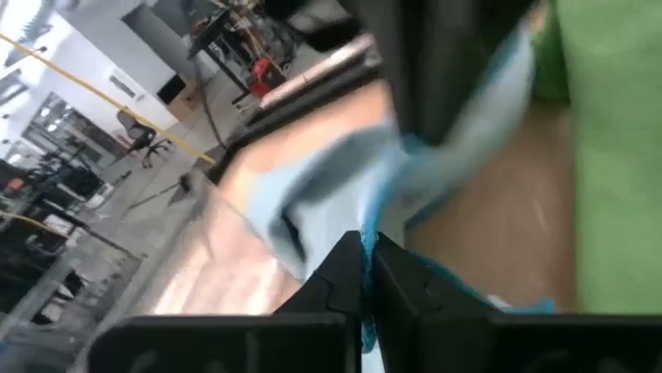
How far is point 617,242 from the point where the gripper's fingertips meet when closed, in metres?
0.110

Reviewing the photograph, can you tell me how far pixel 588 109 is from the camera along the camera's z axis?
17.7 cm

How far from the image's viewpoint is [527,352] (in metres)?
0.036

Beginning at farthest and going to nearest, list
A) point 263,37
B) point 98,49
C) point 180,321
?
point 98,49 → point 263,37 → point 180,321

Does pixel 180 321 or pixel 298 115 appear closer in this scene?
pixel 180 321

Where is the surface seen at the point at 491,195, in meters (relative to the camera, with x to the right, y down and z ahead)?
(0.099, 0.003, 0.209)

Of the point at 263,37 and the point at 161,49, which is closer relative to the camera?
the point at 263,37

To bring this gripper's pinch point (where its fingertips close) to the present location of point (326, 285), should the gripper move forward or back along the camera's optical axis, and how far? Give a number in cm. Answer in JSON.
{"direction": "back", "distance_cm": 4.1}

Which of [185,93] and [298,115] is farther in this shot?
[185,93]

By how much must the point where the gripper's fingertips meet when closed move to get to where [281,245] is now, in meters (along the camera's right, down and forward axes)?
(-0.047, 0.020, 0.130)

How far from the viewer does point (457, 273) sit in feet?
0.621

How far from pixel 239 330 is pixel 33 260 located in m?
3.206

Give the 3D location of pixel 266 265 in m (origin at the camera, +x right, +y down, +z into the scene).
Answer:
(-0.062, 0.070, 0.308)

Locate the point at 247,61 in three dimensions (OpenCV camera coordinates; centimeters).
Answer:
(-110.9, -165.4, 431.6)

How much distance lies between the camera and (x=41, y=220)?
94.09 inches

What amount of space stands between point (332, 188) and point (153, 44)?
606.4cm

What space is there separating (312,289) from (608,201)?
0.154 m

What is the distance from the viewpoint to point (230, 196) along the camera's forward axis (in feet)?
1.553

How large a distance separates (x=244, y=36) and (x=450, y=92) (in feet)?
15.468

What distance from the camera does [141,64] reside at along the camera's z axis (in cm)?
519.5

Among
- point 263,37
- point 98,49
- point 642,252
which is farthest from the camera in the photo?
point 98,49

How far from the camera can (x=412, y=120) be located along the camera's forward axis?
115 mm

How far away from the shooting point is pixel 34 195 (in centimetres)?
224.9

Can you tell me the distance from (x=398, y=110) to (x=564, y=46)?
0.146 m

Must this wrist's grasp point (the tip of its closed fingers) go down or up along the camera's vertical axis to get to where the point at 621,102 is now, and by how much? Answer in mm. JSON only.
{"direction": "up", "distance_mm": 63}

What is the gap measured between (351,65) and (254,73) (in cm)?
350.0

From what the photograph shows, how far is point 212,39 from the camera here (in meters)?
3.986
